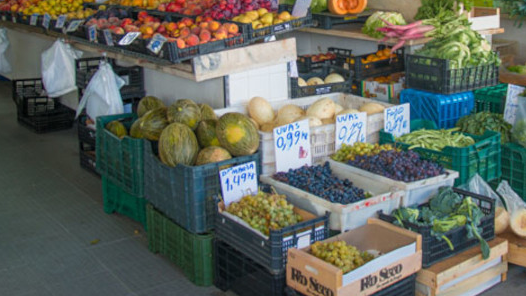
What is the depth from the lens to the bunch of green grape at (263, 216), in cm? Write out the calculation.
Opposite edges: (226, 212), (298, 212)
True span parallel to the image plane ≈ 37.6 cm
Apparent span = 298 − 226 = 72 px
Focal length ≈ 690 px
Distance from the camera = focal length × true span ÷ apparent span = 690 × 37.6 ÷ 72 = 360.3 cm
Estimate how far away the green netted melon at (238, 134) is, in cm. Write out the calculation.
Opposite edges: (216, 134), (260, 134)
True span parallel to the image plane ≈ 25.8 cm
Apparent span = 260 − 216 = 44 px
Distance from the camera = focal length × true span ÷ apparent span = 690 × 25.8 ÷ 44 = 404.6 cm
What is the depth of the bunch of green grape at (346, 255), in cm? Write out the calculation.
Opposite edges: (309, 249), (375, 256)
True span parallel to the image plane ≈ 31.8 cm
Apparent span = √((375 − 309)² + (256 − 249)²) = 66 px
Distance from the camera = focal length × true span ÷ apparent span = 690 × 31.8 ÷ 66 = 332.5 cm
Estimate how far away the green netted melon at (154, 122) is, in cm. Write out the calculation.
Opposite edges: (155, 108), (155, 141)
True span parallel to the image plane ≈ 21.0 cm
Apparent span = 141 − 108 = 33 px
Distance from the camera = focal length × true span ÷ apparent span = 690 × 21.0 ÷ 33 = 439.1 cm
